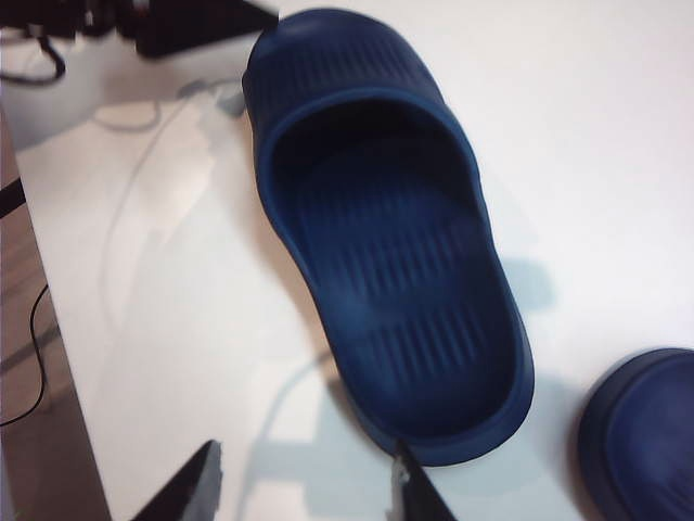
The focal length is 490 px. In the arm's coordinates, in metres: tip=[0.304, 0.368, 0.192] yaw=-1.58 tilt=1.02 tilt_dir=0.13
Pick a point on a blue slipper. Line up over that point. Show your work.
Blue slipper: at (370, 189)
Going straight down, the gripper lands at: (407, 482)
Error right in the image ≈ -0.011 m
Error up in the image ≈ 0.137 m
Image right, in the arm's axes = (cos(yaw), sin(yaw)) = (cos(-1.58), sin(-1.58)) = (-0.009, -1.000)
Image up, in the arm's axes = (-sin(yaw), cos(yaw)) = (1.000, -0.009)
Move = error right × image right + error up × image up = -0.011 × (-0.009, -1.000) + 0.137 × (1.000, -0.009) = (0.137, 0.010) m
Goal = tip + move = (0.304, 0.368) + (0.137, 0.010) = (0.441, 0.378) m
Length of the move = √(0.137² + 0.010²) = 0.137 m
Lined up before moving (within 0.02 m)? 0.137 ≥ 0.02, so no
